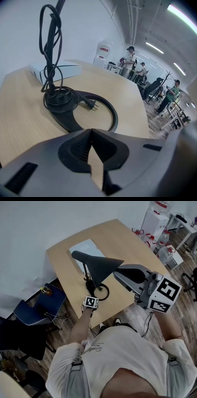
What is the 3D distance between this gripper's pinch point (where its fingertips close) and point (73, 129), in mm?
43

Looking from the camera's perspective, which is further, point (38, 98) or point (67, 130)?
point (38, 98)

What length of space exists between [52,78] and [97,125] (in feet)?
0.513

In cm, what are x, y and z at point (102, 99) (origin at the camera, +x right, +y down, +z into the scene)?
(1.3, 0.2, 20.3)

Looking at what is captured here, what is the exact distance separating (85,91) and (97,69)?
0.462 m

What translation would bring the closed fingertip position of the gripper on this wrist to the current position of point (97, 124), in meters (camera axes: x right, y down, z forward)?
(0.007, 0.011, 0.034)

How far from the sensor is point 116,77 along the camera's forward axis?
0.581m

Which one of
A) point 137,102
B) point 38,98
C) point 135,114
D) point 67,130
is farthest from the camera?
point 137,102

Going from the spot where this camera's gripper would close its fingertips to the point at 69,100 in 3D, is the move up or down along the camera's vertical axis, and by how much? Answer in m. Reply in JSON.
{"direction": "up", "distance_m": 0.051}

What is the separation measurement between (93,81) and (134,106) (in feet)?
0.830

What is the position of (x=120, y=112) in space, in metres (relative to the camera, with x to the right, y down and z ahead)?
(0.082, 0.050, 0.204)

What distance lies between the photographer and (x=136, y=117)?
21.2 centimetres

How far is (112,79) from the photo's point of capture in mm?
478

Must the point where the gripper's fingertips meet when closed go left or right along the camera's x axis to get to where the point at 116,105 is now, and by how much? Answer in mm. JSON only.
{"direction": "right", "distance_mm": 80}

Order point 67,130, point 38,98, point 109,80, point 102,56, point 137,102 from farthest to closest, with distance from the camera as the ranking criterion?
point 102,56, point 109,80, point 137,102, point 38,98, point 67,130

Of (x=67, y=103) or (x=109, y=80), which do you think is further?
(x=109, y=80)

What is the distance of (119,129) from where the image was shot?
0.492ft

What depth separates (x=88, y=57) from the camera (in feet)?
3.560

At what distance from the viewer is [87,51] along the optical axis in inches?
37.79

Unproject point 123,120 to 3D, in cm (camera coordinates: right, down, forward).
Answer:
(8.3, 7.1, 18.0)

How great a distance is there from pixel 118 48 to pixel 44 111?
3.508 m

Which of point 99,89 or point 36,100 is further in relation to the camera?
point 99,89

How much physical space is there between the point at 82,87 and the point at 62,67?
12.7 cm

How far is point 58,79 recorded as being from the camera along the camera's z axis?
0.729 feet

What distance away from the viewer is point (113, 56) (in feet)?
7.865

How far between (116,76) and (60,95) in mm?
637

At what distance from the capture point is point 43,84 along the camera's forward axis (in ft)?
0.561
